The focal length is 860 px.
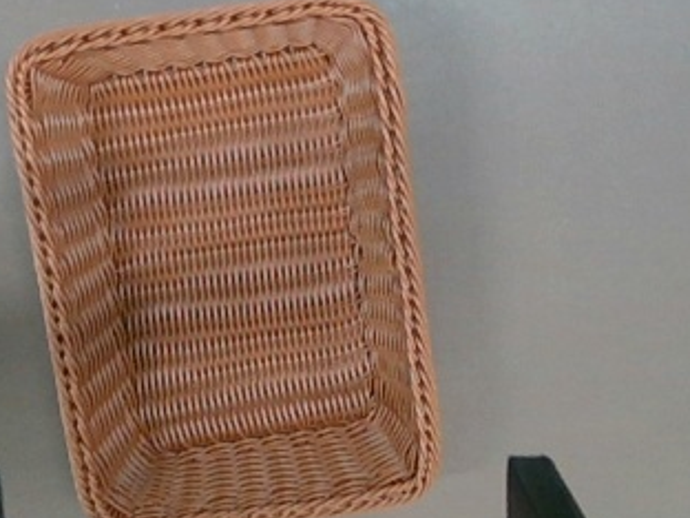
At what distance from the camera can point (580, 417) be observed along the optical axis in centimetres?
64.3

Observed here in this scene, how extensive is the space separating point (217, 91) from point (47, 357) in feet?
0.759

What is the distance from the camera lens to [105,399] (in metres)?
0.600

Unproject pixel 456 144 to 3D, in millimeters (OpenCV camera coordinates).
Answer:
(77, -80, 592)

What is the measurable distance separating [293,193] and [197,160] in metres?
0.070

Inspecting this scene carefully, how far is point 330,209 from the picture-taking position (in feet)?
1.955

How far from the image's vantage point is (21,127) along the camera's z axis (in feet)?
1.716

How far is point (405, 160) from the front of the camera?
53.1 centimetres

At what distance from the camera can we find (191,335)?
0.618 m

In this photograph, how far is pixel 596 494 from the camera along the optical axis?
65.8cm

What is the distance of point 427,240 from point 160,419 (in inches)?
9.21

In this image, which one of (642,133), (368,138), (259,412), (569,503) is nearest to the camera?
(569,503)

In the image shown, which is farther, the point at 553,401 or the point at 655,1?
the point at 553,401

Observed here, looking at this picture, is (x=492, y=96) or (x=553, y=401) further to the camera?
(x=553, y=401)

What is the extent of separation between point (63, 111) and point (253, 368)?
22.4 centimetres

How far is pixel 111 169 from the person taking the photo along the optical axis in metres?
0.585

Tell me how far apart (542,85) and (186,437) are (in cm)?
35.8

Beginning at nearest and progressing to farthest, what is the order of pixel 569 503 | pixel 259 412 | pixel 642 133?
pixel 569 503, pixel 642 133, pixel 259 412

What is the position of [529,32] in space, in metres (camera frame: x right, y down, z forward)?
(0.125, -0.155, 0.574)

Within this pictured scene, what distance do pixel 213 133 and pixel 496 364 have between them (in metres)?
0.260

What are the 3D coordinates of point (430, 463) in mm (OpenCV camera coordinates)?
(56, 135, 592)

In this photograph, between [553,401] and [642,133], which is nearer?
[642,133]

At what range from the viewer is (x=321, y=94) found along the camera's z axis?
574mm
